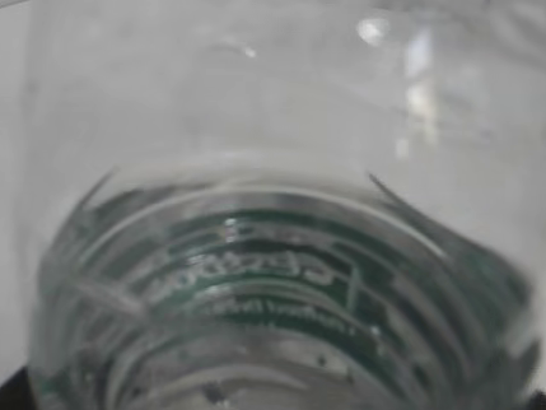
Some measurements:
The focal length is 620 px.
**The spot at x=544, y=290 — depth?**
252mm

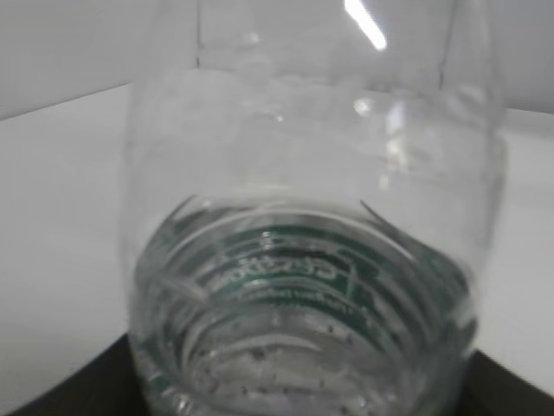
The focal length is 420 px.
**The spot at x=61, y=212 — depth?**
261mm

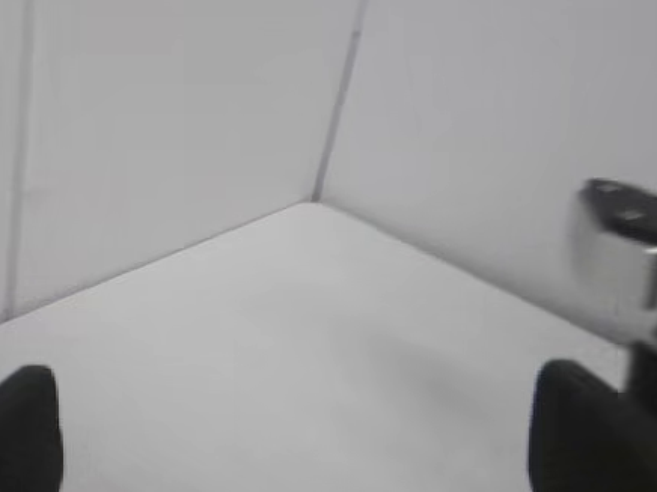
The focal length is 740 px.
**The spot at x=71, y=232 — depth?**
507mm

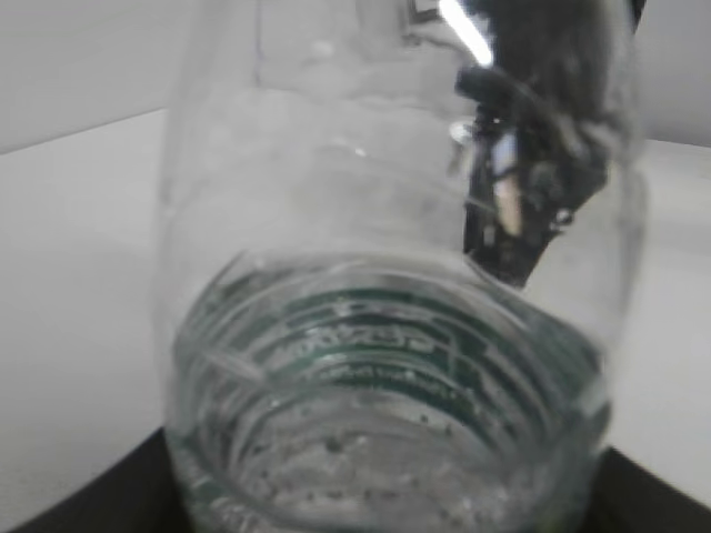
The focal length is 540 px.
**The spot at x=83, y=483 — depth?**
162mm

